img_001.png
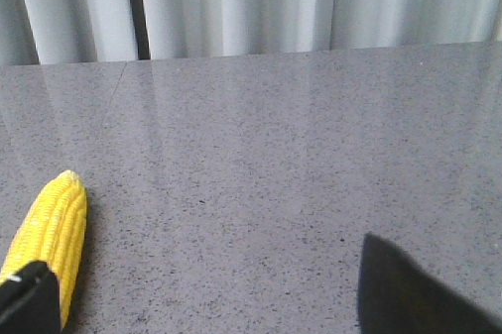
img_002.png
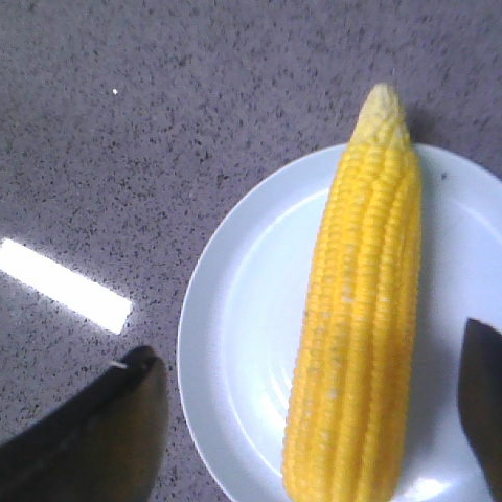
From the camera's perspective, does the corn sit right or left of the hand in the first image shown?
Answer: Left.
